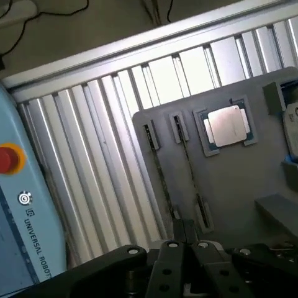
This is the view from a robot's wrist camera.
Question: Could you estimate how far the silver processor chip @ 227,126 is from the camera (millimetres)? Tell me briefly.
Answer: From where the picture was taken, the silver processor chip @ 227,126 is about 278 mm away.

Question: Estimate, in the real 3D scene, the distance from the grey parts tray @ 239,186 to the blue teach pendant @ 3,204. Report lengths in millimetres. Tell me briefly.
Answer: Going straight from the grey parts tray @ 239,186 to the blue teach pendant @ 3,204 covers 284 mm.

Question: Need depth of point 14,70 from the camera. Report lengths in millimetres. Tell me briefly.
Answer: Along the camera's viewing axis, point 14,70 is 1206 mm out.

Question: Checking: how far is point 13,206 from my camera right now (millimetres)? Tell me briefly.
Answer: Relative to the camera, point 13,206 sits at a depth of 293 mm.

